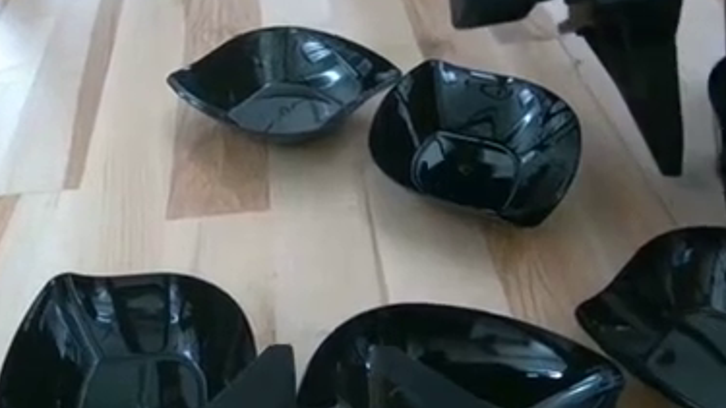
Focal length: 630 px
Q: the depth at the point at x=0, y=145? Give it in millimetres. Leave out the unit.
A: 299
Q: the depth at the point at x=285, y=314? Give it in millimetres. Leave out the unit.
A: 235
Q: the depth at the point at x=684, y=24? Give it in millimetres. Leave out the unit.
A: 394
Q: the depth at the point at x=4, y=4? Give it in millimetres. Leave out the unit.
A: 404
